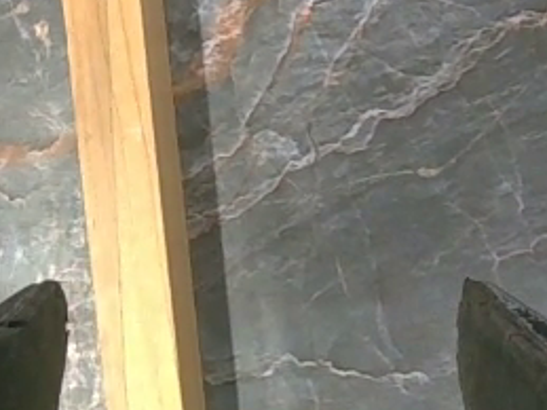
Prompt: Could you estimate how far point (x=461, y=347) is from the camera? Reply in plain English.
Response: Maybe 15 centimetres.

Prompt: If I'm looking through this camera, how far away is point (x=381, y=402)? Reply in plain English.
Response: Depth: 19 centimetres.

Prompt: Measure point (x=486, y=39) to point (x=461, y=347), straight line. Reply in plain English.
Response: roughly 7 centimetres

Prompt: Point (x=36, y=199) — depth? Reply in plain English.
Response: 20 centimetres.

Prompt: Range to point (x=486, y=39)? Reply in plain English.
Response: I'd say 18 centimetres.

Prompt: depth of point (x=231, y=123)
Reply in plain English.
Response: It's 19 centimetres away.

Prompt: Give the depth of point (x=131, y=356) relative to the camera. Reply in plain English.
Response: That's 19 centimetres.

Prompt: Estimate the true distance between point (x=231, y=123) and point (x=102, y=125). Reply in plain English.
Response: Looks like 3 centimetres.

